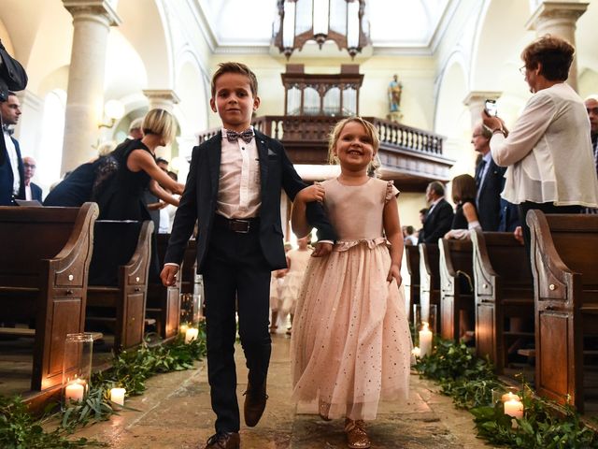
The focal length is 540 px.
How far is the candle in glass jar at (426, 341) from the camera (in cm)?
437.5
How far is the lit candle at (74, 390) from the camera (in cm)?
269.1
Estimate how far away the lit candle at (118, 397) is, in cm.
285.2
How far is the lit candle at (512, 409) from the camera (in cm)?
253.7
